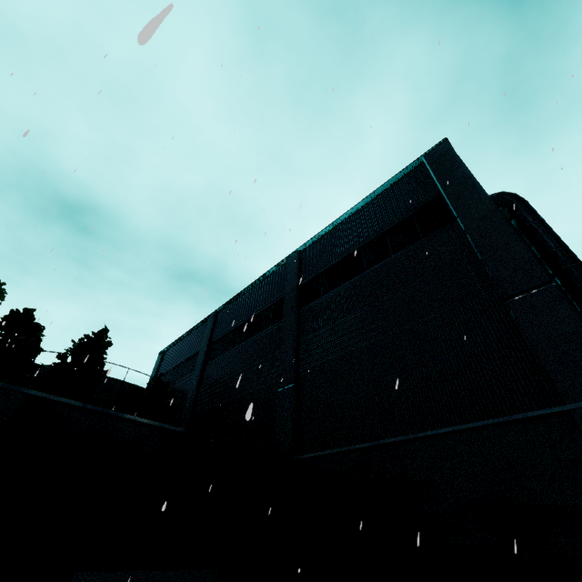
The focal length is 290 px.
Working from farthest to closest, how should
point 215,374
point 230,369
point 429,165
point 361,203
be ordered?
point 215,374, point 230,369, point 361,203, point 429,165

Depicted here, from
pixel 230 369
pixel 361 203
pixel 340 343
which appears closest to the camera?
pixel 340 343

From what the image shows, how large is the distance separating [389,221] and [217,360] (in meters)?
11.8

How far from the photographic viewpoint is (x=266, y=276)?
57.0ft

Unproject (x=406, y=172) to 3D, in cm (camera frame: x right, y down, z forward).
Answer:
(489, -500, 1227)

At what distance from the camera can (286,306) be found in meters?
13.7

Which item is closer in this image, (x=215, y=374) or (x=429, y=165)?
(x=429, y=165)

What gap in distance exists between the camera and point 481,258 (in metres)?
7.82

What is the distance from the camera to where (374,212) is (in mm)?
12680

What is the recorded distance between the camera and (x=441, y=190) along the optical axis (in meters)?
10.1

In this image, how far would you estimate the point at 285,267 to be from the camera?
1623 centimetres

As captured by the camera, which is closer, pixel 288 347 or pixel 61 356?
pixel 288 347

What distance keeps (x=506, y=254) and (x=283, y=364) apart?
8.29 meters

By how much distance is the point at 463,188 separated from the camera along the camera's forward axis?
9.42 m

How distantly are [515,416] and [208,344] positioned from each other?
16.0m

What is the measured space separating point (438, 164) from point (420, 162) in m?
1.24

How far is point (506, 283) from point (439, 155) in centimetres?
636

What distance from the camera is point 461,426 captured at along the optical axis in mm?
6234

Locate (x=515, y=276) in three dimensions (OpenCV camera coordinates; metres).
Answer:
(5.36, -0.34, 6.96)

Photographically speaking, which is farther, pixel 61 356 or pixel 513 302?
pixel 61 356

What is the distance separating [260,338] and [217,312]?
6761mm

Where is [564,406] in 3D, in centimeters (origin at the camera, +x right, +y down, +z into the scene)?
(492, 207, 524)

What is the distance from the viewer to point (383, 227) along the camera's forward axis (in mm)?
11727
